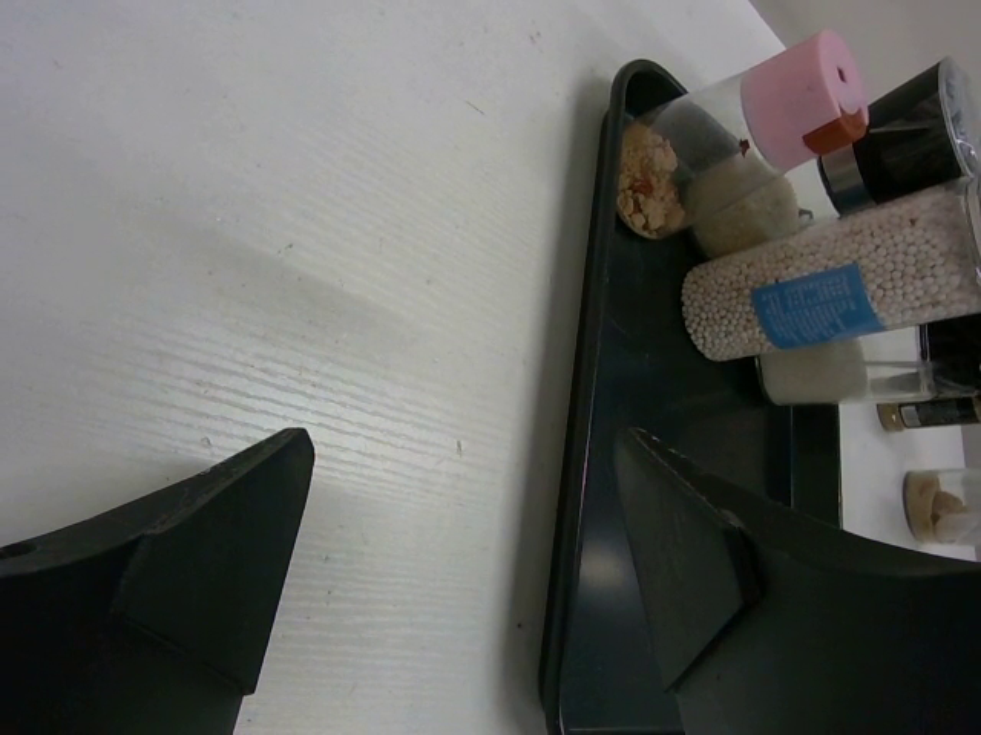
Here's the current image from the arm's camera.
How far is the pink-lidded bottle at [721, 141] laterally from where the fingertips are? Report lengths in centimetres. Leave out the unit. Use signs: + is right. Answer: 11.4
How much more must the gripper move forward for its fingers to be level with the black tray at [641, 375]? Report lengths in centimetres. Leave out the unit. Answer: 11.1
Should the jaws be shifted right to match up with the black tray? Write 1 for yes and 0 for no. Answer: 1
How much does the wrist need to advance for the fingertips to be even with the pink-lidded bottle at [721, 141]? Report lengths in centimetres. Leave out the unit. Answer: 17.0
